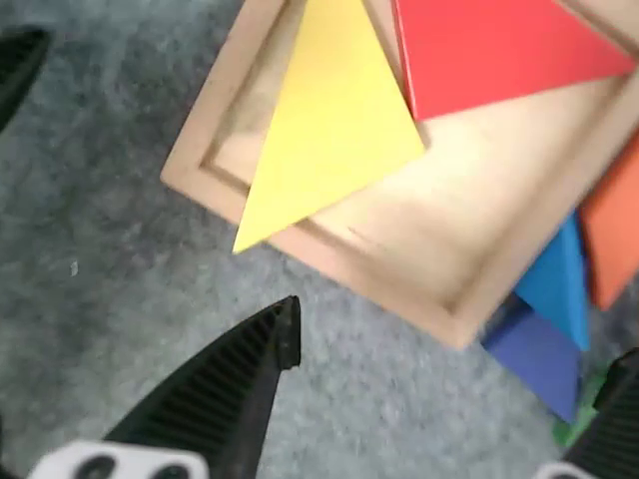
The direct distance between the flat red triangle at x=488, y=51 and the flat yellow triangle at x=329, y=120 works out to 5.3 cm.
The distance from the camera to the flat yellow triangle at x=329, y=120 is 14.7 cm.
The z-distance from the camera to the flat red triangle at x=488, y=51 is 14.1 cm.
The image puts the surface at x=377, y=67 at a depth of 14.3 cm.
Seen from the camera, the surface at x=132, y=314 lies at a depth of 17.3 cm.
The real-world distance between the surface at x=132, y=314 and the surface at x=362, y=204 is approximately 9.8 cm.
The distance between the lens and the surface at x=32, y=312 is 17.3 cm.
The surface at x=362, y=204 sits 15.7 cm from the camera.
